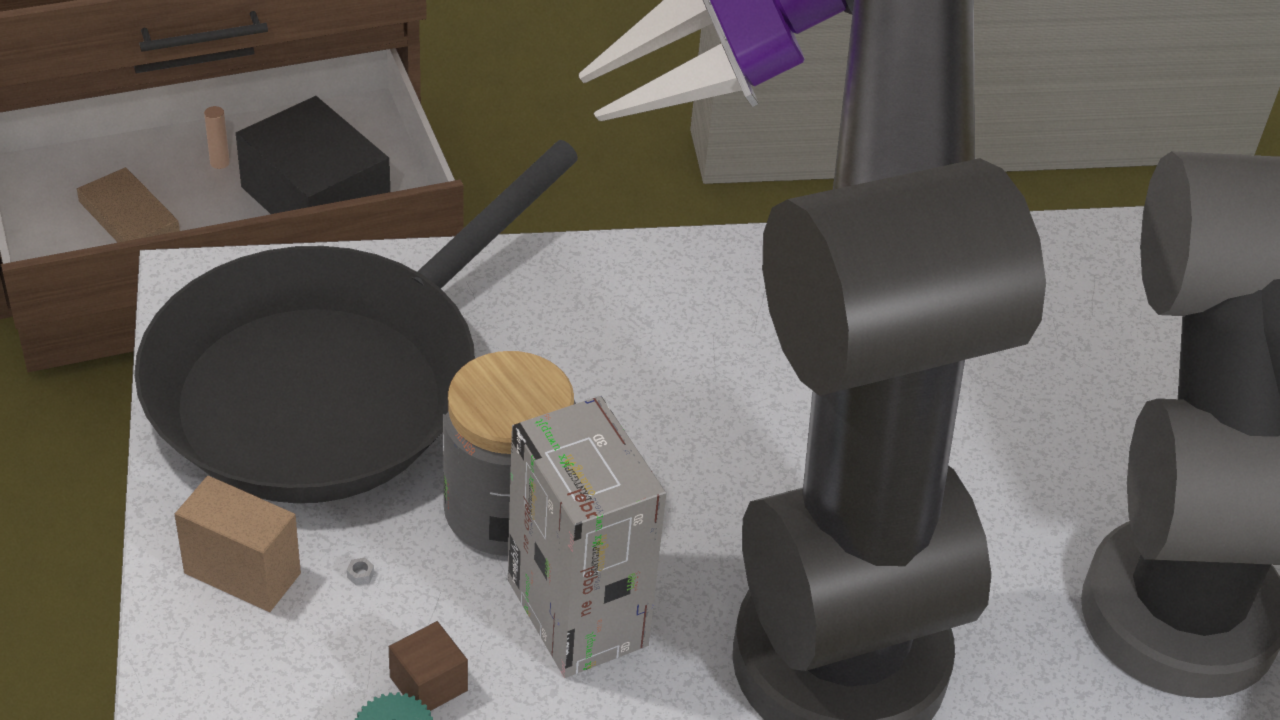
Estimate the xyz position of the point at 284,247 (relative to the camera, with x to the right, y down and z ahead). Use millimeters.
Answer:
(-280, -89, 1550)

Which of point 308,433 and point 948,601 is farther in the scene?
point 308,433

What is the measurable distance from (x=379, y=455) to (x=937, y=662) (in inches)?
16.50

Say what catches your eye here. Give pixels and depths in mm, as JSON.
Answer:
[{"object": "nut", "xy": [357, 566], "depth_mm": 1331}, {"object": "block", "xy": [429, 666], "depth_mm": 1239}]

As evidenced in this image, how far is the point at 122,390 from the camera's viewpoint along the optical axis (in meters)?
2.585

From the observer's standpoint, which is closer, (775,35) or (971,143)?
(971,143)

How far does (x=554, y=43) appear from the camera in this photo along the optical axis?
10.393ft

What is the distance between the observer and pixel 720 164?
292.2 centimetres

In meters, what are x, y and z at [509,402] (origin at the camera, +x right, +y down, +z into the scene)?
(-0.085, 0.028, 1.287)

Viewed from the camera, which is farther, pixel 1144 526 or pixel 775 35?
pixel 775 35

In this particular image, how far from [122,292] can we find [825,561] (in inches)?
54.46

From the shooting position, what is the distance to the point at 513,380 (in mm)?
1301

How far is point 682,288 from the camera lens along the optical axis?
5.076 feet

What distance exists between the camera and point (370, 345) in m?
1.476

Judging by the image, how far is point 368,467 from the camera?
4.568 ft

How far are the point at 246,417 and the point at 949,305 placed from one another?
590 mm

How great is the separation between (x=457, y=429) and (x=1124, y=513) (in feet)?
1.606

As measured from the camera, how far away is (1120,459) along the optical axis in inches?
57.11
